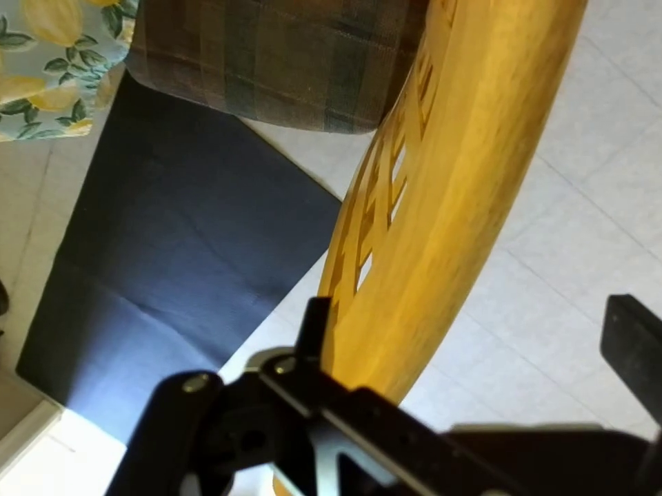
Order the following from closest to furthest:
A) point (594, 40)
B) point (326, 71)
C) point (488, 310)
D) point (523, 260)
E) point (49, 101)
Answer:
point (326, 71), point (49, 101), point (594, 40), point (523, 260), point (488, 310)

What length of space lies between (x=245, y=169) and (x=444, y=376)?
2.886 feet

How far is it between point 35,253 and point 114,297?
32.7 cm

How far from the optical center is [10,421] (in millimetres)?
2479

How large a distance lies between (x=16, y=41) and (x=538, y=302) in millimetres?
1220

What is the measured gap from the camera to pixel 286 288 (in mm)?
1605

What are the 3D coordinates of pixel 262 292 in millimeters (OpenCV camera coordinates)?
(-218, 144, 1655)

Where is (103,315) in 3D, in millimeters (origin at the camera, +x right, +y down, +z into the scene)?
(-864, 261, 2024)

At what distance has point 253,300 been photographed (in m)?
1.688

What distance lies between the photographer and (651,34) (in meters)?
0.914

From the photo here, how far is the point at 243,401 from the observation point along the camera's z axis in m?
0.113

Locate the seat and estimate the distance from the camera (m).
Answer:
(277, 62), 0.718 m

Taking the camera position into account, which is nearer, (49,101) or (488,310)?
(49,101)

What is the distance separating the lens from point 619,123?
1.015 meters

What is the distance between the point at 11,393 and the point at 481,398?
7.234 feet

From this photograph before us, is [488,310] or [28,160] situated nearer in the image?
[488,310]

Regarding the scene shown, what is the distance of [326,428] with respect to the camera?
9.1 centimetres

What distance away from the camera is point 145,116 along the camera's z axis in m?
1.440
